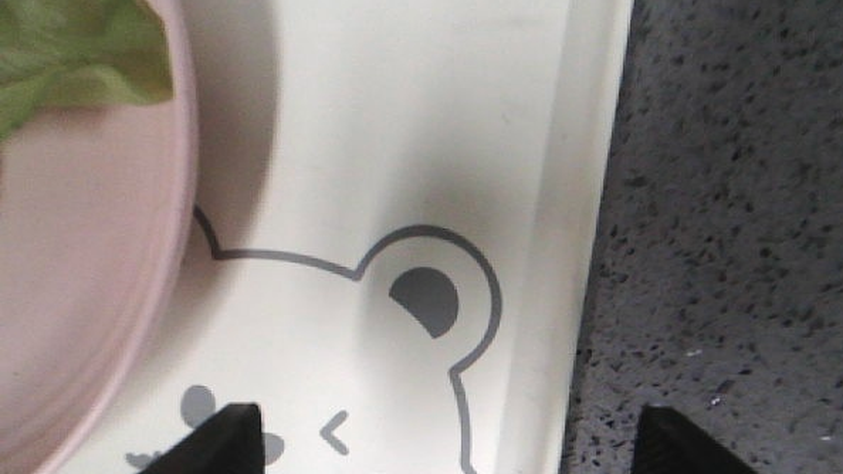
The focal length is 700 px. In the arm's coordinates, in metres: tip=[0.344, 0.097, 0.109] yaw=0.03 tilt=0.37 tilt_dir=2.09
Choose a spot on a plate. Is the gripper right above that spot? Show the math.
Plate: pixel (95, 182)
Where the gripper would land: (485, 402)
Error right in the image ~ -0.096 m
Error up in the image ~ 0.049 m
Image right, in the arm's axes = (cos(yaw), sin(yaw)) = (cos(0.03), sin(0.03)) = (1.000, 0.030)
Image up, in the arm's axes = (-sin(yaw), cos(yaw)) = (-0.030, 1.000)
Move = error right * image right + error up * image up = -0.096 * (1.000, 0.030) + 0.049 * (-0.030, 1.000) = (-0.097, 0.046) m
Goal = tip + move = (0.344, 0.097) + (-0.097, 0.046) = (0.247, 0.143) m
Length of the move = sqrt((-0.097)**2 + 0.046**2) = 0.107 m
Lined up (within 0.02 m)? 0.107 >= 0.02, so no
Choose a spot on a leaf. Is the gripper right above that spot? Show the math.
Leaf: pixel (83, 41)
Where the gripper would land: (485, 402)
Error right in the image ~ -0.090 m
Error up in the image ~ 0.079 m
Image right, in the arm's axes = (cos(yaw), sin(yaw)) = (cos(0.03), sin(0.03)) = (1.000, 0.030)
Image up, in the arm's axes = (-sin(yaw), cos(yaw)) = (-0.030, 1.000)
Move = error right * image right + error up * image up = -0.090 * (1.000, 0.030) + 0.079 * (-0.030, 1.000) = (-0.092, 0.076) m
Goal = tip + move = (0.344, 0.097) + (-0.092, 0.076) = (0.252, 0.173) m
Length of the move = sqrt((-0.092)**2 + 0.076**2) = 0.119 m
Lined up (within 0.02 m)? 0.119 >= 0.02, so no
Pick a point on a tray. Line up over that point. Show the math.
Tray: pixel (408, 118)
Where the gripper would land: (485, 402)
Error right in the image ~ -0.020 m
Error up in the image ~ 0.065 m
Image right, in the arm's axes = (cos(yaw), sin(yaw)) = (cos(0.03), sin(0.03)) = (1.000, 0.030)
Image up, in the arm's axes = (-sin(yaw), cos(yaw)) = (-0.030, 1.000)
Move = error right * image right + error up * image up = -0.020 * (1.000, 0.030) + 0.065 * (-0.030, 1.000) = (-0.022, 0.064) m
Goal = tip + move = (0.344, 0.097) + (-0.022, 0.064) = (0.322, 0.161) m
Length of the move = sqrt((-0.022)**2 + 0.064**2) = 0.068 m
Lined up before moving (within 0.02 m)? 0.068 >= 0.02, so no
